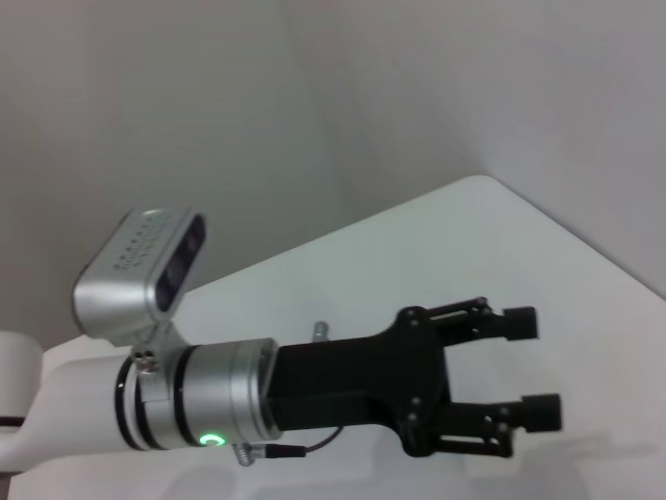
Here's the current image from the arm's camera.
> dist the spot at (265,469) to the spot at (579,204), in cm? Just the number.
37.4
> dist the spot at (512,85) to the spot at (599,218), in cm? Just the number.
15.6
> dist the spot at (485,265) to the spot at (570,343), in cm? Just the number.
13.3
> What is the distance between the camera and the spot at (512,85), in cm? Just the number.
62.7
